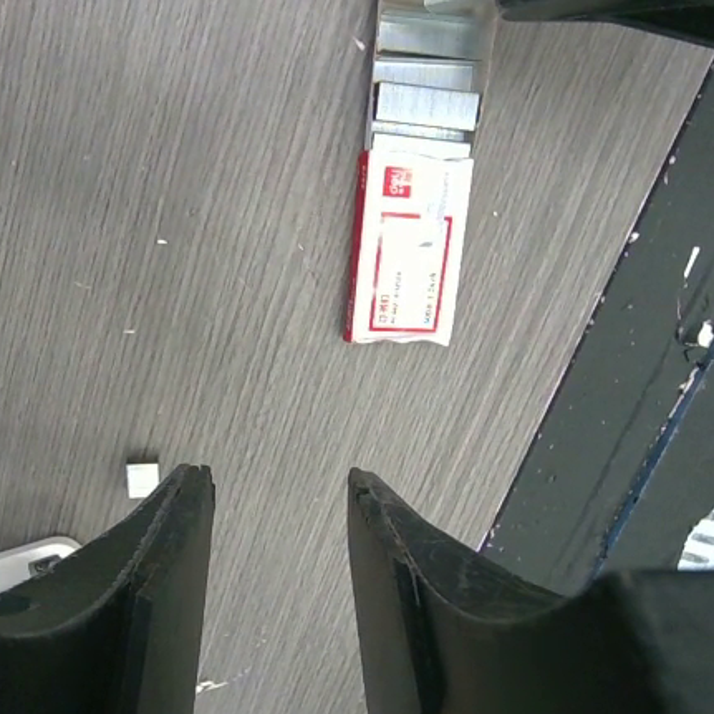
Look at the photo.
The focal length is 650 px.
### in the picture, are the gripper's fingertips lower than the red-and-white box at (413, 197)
Yes.

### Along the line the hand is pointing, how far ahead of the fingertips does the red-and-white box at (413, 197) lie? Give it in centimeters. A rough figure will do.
About 12 cm along the axis.

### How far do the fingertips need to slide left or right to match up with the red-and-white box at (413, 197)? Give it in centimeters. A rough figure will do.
Something like 5 cm right.

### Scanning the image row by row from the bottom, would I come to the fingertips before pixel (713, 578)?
No.

